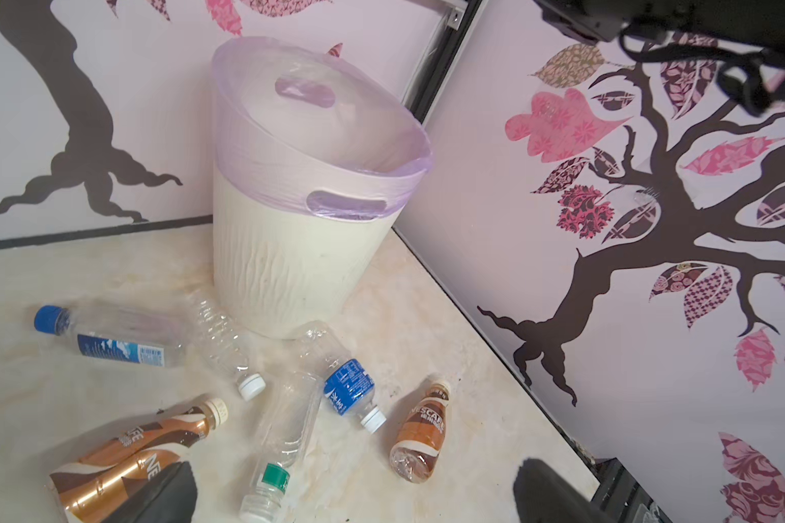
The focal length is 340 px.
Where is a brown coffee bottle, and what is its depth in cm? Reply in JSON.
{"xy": [419, 432], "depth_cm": 45.6}
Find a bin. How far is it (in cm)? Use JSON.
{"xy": [282, 272], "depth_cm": 41.8}
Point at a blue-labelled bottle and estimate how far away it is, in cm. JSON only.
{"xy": [347, 386], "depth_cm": 46.1}
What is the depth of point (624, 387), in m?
0.60
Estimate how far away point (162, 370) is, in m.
0.44
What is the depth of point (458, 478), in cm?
50.0
